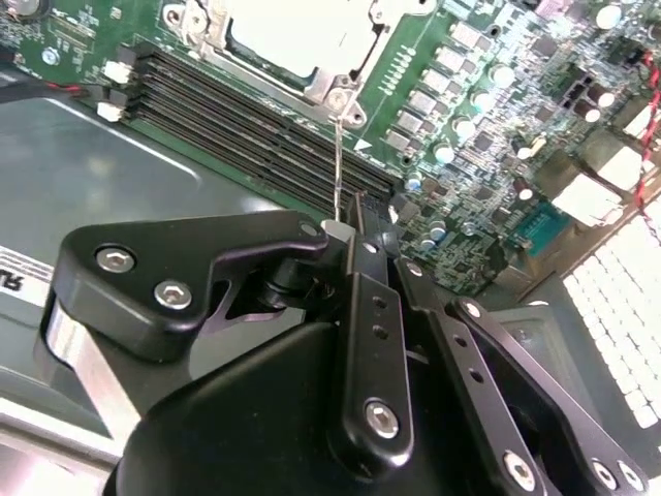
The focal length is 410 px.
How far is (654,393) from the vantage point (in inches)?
5.08

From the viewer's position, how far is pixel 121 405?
66 mm

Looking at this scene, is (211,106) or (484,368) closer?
(484,368)

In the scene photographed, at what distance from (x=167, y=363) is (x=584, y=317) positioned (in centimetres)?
16.5

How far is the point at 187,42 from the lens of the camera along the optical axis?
0.183 metres

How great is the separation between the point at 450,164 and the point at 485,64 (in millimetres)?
47

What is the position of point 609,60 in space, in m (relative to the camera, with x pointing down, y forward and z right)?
(-0.076, 0.167, 0.116)

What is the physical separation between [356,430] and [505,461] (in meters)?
0.026

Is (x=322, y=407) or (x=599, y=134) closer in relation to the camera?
(x=322, y=407)

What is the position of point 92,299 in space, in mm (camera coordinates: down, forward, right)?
(9, 68, -40)

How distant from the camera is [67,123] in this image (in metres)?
0.199

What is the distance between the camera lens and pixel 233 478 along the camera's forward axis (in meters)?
0.053

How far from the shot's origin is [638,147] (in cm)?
16.3

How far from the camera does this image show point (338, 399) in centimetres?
6.7

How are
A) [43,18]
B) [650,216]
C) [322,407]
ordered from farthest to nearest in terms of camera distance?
[43,18] → [650,216] → [322,407]

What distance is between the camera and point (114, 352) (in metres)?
0.069

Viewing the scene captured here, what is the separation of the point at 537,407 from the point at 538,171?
139 millimetres
